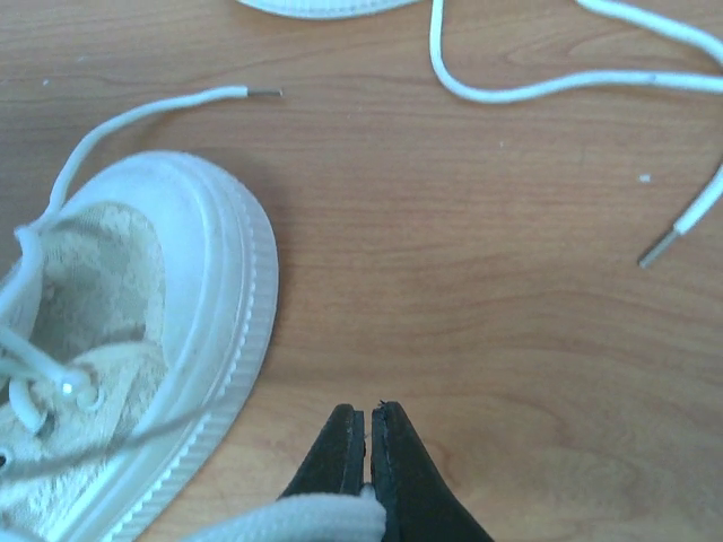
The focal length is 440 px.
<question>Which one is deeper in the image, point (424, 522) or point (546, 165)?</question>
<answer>point (546, 165)</answer>
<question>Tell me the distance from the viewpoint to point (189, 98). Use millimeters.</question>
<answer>approx. 231 mm</answer>
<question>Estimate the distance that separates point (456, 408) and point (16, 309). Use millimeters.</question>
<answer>approx. 161 mm</answer>
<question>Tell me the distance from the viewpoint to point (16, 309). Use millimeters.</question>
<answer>approx. 152 mm</answer>
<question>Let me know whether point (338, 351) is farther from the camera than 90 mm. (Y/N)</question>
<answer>Y</answer>
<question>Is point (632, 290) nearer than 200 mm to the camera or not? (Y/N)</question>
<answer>Y</answer>
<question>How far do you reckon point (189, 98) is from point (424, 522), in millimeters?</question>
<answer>approx. 236 mm</answer>
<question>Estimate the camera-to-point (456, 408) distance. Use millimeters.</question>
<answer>approx. 164 mm</answer>
